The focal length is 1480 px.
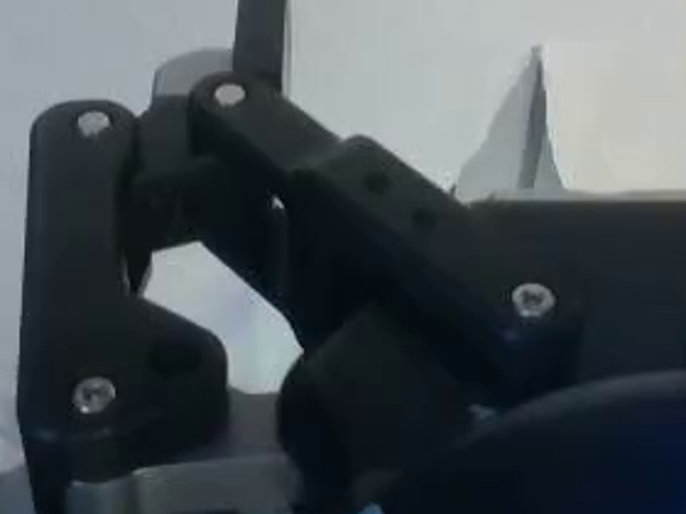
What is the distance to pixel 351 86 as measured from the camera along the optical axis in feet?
2.308

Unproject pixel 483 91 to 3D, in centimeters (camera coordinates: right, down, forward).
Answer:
(6.7, -7.8, 70.1)

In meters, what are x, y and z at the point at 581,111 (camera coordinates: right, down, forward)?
(0.114, -0.070, 0.706)

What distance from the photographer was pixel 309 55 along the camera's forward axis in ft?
2.265

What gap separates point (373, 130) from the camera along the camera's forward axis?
72.4cm

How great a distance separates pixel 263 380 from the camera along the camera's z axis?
872 millimetres

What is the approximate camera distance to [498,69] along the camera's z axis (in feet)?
2.265

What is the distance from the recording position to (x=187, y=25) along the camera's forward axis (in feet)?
2.234

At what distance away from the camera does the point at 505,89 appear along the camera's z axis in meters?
0.699

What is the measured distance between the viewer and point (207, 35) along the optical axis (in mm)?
685

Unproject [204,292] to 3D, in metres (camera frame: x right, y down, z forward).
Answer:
(-0.076, 0.019, 0.821)

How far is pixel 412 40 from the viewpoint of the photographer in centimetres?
68.1
